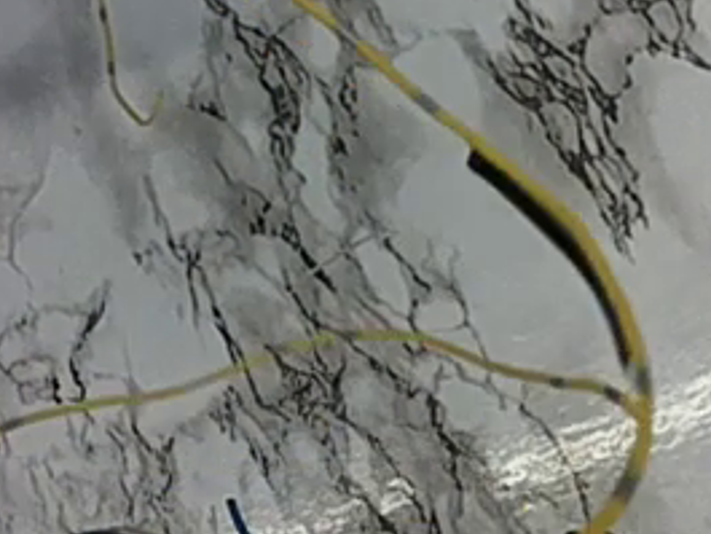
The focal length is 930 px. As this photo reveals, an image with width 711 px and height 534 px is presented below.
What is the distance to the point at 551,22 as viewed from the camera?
24.1cm

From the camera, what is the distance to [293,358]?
0.748 ft

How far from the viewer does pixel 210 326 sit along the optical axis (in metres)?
0.232

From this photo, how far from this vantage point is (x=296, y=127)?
0.241 metres

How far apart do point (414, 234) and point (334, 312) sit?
0.028 meters

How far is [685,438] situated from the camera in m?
0.214

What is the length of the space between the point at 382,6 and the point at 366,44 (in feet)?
0.040

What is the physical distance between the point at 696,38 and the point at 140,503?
0.190 m

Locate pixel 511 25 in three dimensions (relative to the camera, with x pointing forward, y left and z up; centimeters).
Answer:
(24.2, -4.2, 6.5)

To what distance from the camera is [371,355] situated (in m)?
0.226

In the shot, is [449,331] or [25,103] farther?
[25,103]

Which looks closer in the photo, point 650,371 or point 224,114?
point 650,371

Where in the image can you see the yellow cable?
(430, 103)

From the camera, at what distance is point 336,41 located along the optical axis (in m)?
0.245

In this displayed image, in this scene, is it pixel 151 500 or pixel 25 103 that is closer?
pixel 151 500

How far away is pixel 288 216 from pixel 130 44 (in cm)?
7.0

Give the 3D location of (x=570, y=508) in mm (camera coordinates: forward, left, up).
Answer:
(213, -50, -59)

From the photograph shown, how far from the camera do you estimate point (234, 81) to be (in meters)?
0.246
